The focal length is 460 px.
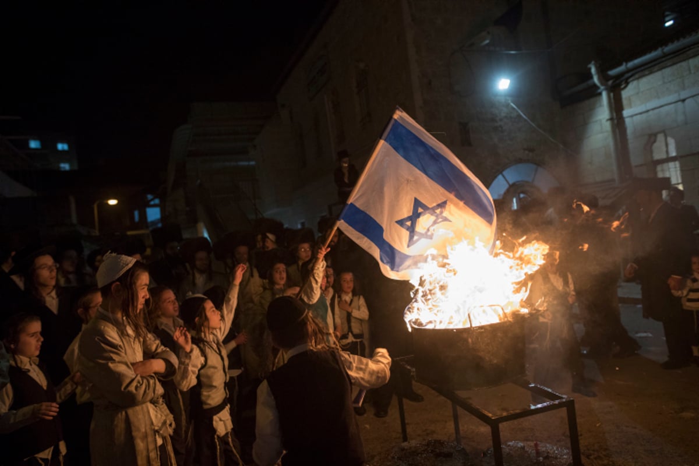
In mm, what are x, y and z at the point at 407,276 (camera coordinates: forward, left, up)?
(4301, -547, -409)

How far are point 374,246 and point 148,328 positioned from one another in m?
2.02

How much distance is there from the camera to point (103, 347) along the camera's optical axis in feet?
9.75

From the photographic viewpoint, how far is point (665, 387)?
19.3 feet

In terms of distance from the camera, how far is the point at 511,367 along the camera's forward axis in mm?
3631

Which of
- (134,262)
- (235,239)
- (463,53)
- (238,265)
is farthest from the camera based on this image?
(463,53)

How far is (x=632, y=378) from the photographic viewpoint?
6340mm

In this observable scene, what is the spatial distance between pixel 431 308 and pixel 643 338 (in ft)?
20.1

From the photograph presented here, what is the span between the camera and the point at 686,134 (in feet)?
36.0

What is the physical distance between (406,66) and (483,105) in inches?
94.2

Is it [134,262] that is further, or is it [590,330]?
[590,330]

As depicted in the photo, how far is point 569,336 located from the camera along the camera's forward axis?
20.2ft

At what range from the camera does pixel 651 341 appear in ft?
26.0

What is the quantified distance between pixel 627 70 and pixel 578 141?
7.22ft

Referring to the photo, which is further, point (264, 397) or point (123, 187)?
point (123, 187)

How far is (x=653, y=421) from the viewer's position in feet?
16.4

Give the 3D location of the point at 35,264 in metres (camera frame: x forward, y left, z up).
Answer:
(4.78, 3.30, -0.33)

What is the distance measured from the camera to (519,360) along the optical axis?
12.1 ft

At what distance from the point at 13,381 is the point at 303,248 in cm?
395

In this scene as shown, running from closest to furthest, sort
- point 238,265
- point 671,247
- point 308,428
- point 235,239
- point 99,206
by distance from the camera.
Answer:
point 308,428 → point 238,265 → point 671,247 → point 235,239 → point 99,206

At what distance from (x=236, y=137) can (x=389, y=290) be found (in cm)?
1755

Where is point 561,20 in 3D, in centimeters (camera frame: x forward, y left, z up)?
(1309, -610, 610)

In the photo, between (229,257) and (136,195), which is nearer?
(229,257)
